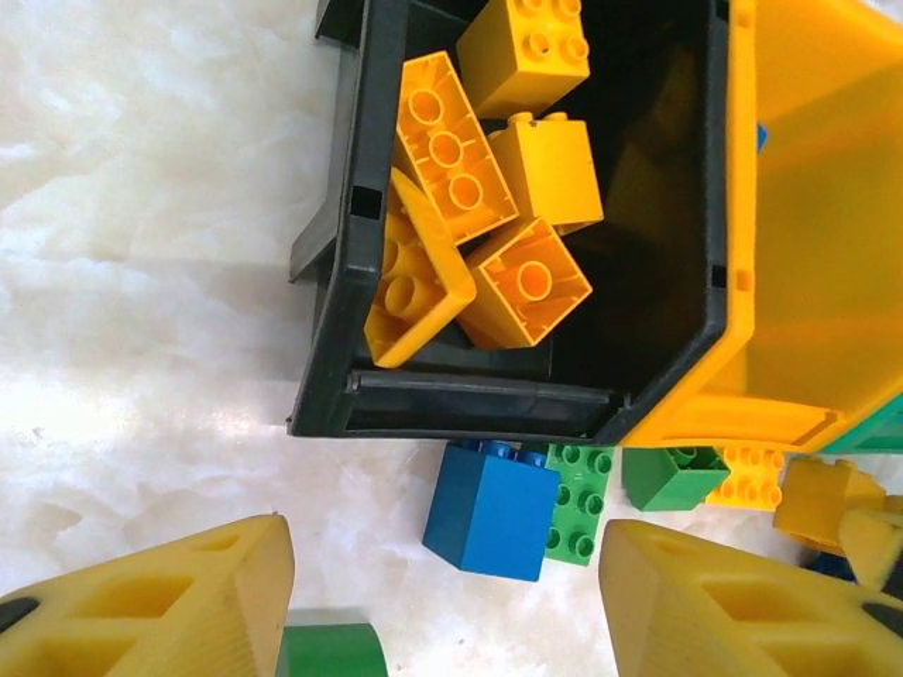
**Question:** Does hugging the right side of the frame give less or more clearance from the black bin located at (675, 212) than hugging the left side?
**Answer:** Less.

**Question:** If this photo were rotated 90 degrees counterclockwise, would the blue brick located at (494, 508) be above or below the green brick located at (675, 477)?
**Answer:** Below.

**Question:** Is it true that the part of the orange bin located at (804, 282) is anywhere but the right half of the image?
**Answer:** No.

